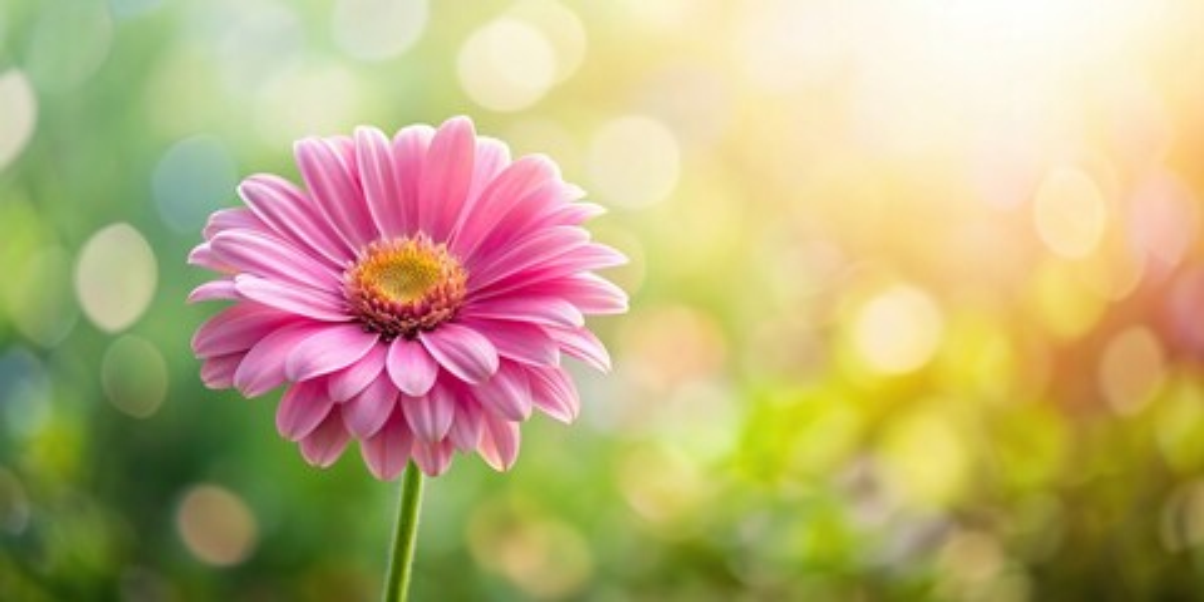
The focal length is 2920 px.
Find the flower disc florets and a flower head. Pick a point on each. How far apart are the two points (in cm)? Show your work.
Flower disc florets: at (405, 287), depth ≈ 67.8 cm
Flower head: at (405, 294), depth ≈ 67.7 cm
Difference in the image plane ≈ 0.2 cm
Depth difference = 67.8 − 67.7 = 0.1 cm
Straight-line distance = √(difference in the image plane² + depth difference²) = √(0.2² + 0.1²) = 0.2 cm
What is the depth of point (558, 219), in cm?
67.4
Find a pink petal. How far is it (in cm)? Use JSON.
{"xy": [555, 269], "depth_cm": 66.2}
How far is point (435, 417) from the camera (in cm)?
62.2
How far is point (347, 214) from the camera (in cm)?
69.4
